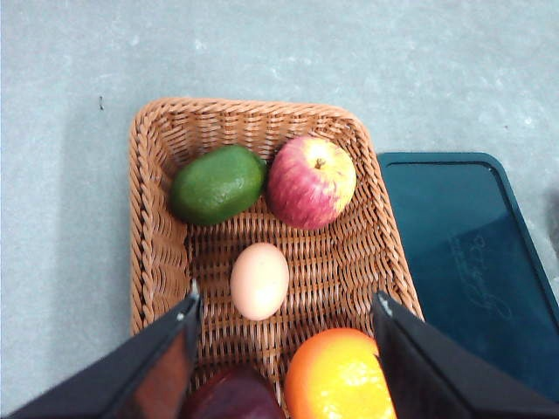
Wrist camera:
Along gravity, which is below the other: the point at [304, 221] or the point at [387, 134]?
the point at [387, 134]
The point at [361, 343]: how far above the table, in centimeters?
6.7 cm
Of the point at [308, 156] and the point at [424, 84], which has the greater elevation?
the point at [308, 156]
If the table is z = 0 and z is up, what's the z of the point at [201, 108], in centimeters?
6.4 cm
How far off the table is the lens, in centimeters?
32.5 cm
